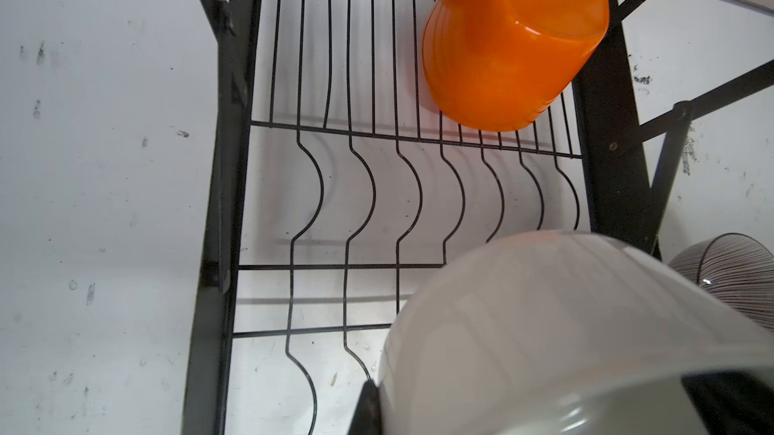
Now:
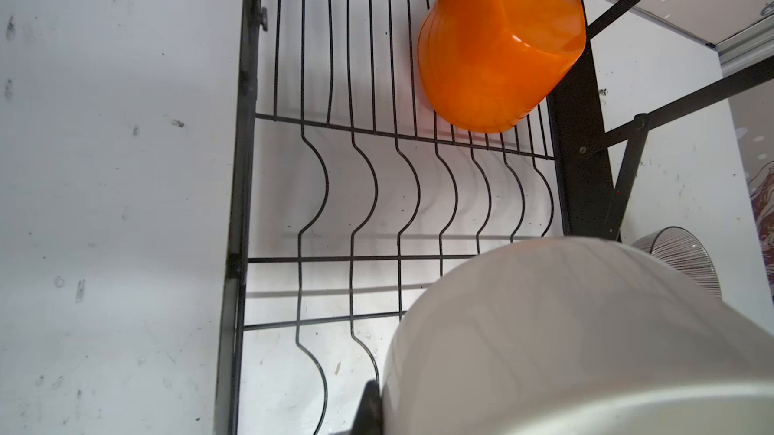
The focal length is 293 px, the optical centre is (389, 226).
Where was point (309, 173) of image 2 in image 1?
[305, 179]
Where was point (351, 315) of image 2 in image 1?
[345, 325]
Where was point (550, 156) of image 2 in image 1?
[577, 154]
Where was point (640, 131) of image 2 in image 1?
[681, 122]
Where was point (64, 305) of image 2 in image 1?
[75, 307]
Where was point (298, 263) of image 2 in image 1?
[290, 270]
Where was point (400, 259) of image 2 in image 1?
[398, 267]
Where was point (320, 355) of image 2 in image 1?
[311, 366]
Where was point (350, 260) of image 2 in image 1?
[345, 268]
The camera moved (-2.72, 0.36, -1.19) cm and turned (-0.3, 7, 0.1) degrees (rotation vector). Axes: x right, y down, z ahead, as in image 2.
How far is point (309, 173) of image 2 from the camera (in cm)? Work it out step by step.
In image 1: (305, 179)
Lens distortion: small
Corrected for the turn = (305, 179) rotated by (0.3, -7, -0.1) degrees = (264, 175)
Shift in x = 264 - 309 = -45 px
Pixels from centre = 264 - 389 = -125 px
Depth = (focal length * move right - pixels from centre * move ahead) / shift = (293 * (-2.72) - (-125) * (-1.19)) / (-45) = (-796.96 - 148.75) / (-45) = -945.71 / (-45) = 21.0 cm
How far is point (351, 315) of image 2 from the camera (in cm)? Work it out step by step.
In image 1: (345, 325)
Lens distortion: small
Corrected for the turn = (345, 325) rotated by (0.3, -7, -0.1) degrees = (308, 326)
Shift in x = 308 - 351 = -43 px
Pixels from centre = 308 - 389 = -81 px
Depth = (focal length * move right - pixels from centre * move ahead) / shift = (293 * (-2.72) - (-81) * (-1.19)) / (-43) = (-796.96 - 96.39) / (-43) = -893.35 / (-43) = 20.8 cm
